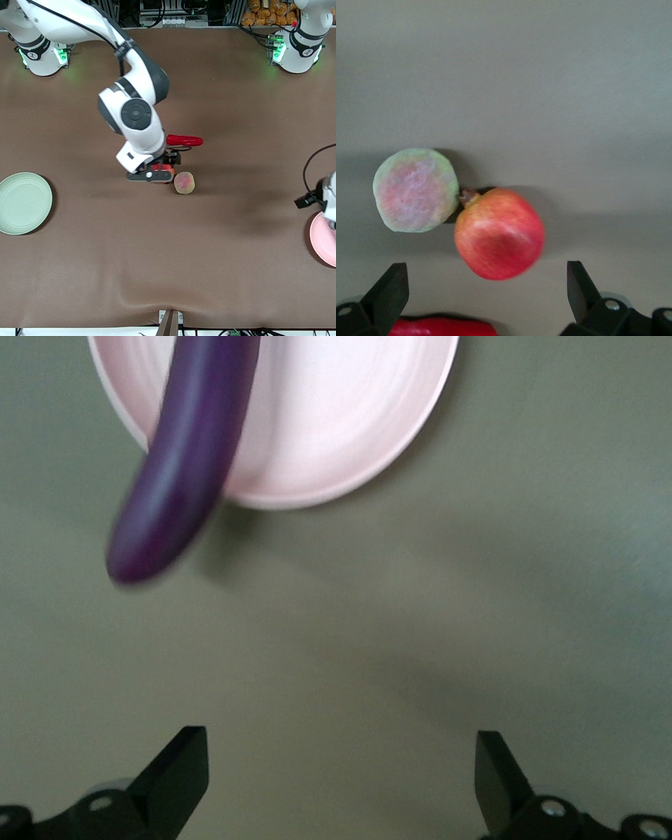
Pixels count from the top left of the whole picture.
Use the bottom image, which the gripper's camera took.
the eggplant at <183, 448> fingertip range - 15.2 cm.
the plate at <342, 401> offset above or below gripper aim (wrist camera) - 15.4 cm up.
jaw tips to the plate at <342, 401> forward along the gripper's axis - 10.1 cm.
